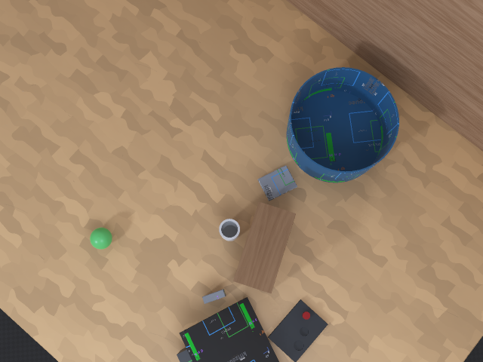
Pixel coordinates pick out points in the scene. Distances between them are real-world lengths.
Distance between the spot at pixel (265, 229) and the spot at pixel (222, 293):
14.2 cm
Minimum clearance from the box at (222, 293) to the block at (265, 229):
2.3 cm
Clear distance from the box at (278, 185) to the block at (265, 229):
2.1 cm
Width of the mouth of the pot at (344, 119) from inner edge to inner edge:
18.4 cm
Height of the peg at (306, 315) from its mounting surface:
0.9 cm
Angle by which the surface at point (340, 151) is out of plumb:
90 degrees
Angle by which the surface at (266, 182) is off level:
0 degrees
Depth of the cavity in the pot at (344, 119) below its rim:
11.0 cm
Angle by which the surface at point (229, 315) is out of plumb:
56 degrees
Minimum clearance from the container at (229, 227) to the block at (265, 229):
1.6 cm
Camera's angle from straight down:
10 degrees
